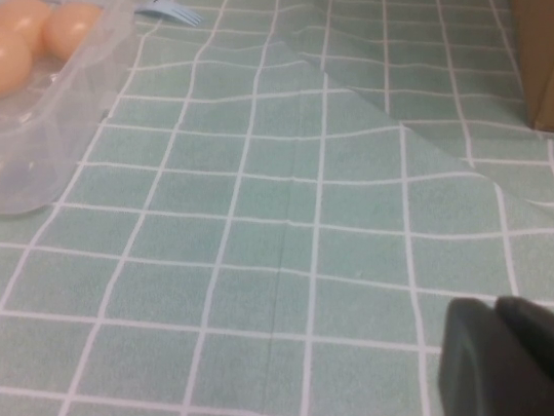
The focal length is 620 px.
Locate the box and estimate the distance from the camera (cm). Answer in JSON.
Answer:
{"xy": [3, 156], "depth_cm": 30.7}

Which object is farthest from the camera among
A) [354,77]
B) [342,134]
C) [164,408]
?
[354,77]

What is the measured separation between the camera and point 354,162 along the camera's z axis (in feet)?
1.198

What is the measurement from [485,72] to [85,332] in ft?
1.083

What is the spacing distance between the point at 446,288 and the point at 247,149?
150 mm

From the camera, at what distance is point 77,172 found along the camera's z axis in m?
0.359

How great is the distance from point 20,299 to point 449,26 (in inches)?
15.22

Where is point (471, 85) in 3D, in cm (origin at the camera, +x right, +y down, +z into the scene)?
(13.3, -8.4, 43.6)

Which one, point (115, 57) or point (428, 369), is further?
point (115, 57)

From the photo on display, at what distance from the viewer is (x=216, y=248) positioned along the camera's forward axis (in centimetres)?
31.1

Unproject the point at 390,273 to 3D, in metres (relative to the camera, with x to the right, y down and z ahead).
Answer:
(0.054, 0.031, 0.295)

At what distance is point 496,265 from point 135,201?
0.616 ft

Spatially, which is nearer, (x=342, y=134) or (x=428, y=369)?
(x=428, y=369)

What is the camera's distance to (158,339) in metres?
0.265

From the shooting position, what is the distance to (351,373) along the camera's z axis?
252 mm

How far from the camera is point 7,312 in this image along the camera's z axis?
0.278 metres

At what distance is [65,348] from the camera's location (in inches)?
10.32

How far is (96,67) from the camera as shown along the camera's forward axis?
388mm
